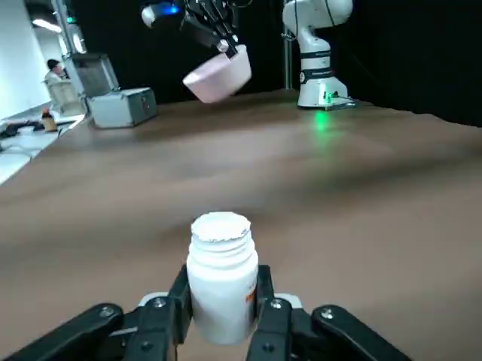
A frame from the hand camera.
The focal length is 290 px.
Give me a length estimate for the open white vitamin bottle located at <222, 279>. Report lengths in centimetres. 6.0
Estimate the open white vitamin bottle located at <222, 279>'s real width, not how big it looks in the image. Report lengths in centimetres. 3.0
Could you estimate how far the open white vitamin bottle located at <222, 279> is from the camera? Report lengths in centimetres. 12.2
